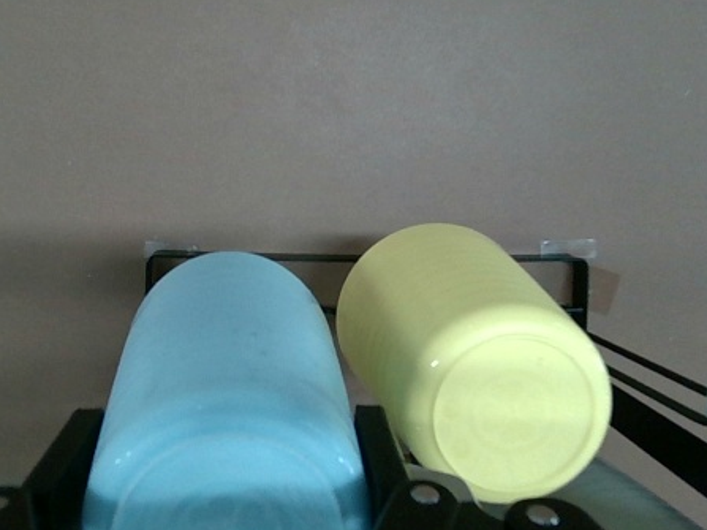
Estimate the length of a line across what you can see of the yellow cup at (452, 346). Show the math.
True size: about 9.9 cm
Opposite edges: (362, 256), (578, 472)
Apparent size = sqrt((578 - 362)^2 + (472 - 256)^2) = 305 px
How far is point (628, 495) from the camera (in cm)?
21.9
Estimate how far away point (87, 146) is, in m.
0.313
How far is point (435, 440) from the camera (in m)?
0.172
